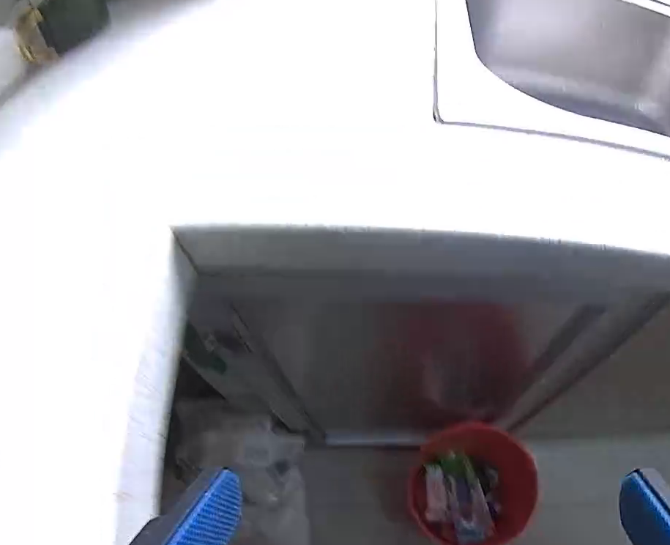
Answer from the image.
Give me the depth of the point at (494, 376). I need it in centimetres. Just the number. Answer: 49.9
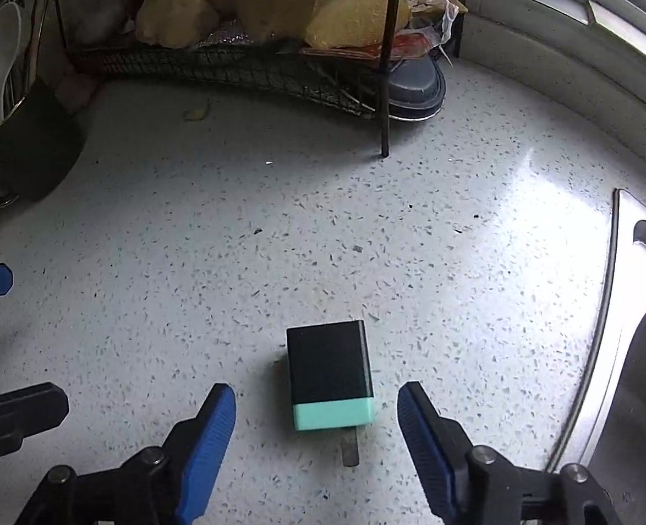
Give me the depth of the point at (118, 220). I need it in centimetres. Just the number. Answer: 17.9
